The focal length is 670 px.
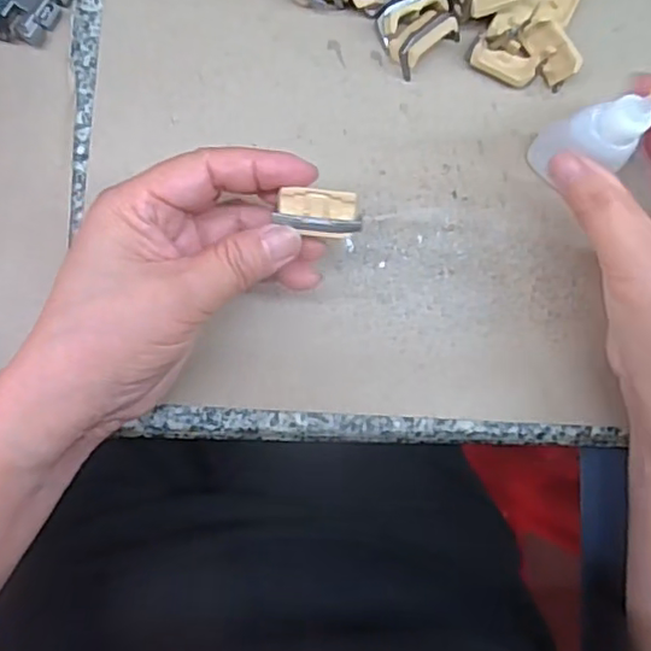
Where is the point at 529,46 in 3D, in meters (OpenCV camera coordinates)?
(0.099, -0.137, 0.329)

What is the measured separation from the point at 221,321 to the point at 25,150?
0.391 ft

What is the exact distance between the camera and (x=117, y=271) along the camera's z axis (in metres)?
0.23

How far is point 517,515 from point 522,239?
0.67 m

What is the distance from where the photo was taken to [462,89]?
0.33 meters

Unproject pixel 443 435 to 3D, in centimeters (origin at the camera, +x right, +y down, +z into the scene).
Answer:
(5.3, 5.0, 31.7)

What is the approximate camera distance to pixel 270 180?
0.24 meters

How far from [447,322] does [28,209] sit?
7.86 inches

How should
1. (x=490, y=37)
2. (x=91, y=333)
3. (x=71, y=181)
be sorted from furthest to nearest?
(x=490, y=37) → (x=71, y=181) → (x=91, y=333)

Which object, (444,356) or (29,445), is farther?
(444,356)

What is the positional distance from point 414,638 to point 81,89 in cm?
27.6

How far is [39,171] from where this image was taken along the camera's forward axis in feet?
0.95

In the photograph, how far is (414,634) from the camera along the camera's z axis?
269 millimetres

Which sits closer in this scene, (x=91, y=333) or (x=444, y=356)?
(x=91, y=333)

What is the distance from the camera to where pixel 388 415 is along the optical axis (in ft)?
1.02

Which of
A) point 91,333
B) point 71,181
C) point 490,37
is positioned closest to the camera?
point 91,333

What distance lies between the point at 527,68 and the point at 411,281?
117 millimetres

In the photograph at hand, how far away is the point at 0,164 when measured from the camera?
0.938ft

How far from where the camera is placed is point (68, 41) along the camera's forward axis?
0.30 metres

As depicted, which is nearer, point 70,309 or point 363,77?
point 70,309

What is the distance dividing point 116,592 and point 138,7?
0.27m

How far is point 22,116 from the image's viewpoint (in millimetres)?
292

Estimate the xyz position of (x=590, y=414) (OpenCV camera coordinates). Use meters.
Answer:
(0.121, 0.040, 0.326)
